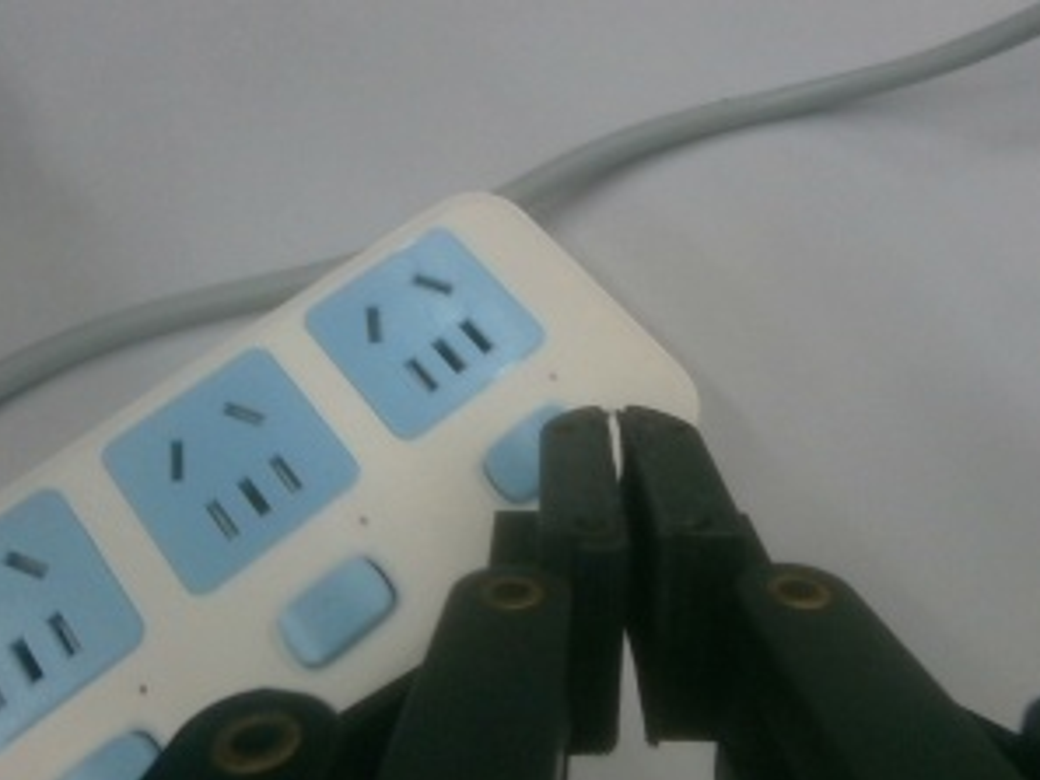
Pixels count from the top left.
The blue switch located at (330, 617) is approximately 1.1 cm in width.
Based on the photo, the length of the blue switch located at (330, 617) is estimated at 1.8 cm.
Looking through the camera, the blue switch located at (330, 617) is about 12.2 cm away.
